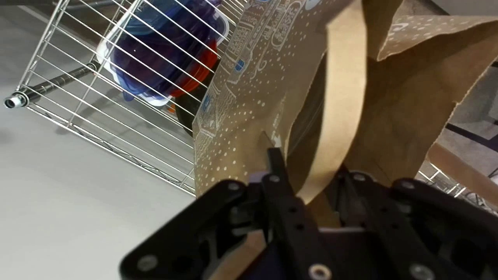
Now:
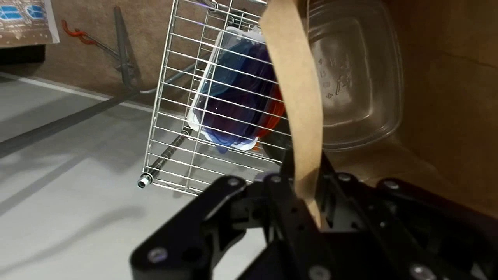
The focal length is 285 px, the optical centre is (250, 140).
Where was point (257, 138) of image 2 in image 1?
[171, 97]
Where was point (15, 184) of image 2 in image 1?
out of view
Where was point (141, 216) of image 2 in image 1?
[5, 142]
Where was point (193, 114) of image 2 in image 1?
[106, 47]
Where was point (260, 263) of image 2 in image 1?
on the gripper
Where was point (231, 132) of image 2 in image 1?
[144, 81]
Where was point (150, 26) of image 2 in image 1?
out of view
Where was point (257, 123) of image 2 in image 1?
[175, 81]
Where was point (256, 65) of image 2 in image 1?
[189, 19]
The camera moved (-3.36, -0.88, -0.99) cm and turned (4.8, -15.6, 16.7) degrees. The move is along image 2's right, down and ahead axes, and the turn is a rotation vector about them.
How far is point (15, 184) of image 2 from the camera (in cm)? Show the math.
Match in image 1: out of view, so can't triangulate
Depth ≈ 69.9 cm
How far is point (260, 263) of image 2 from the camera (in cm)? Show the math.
Match in image 1: it moves with the camera, so can't triangulate
Depth ≈ 8.3 cm
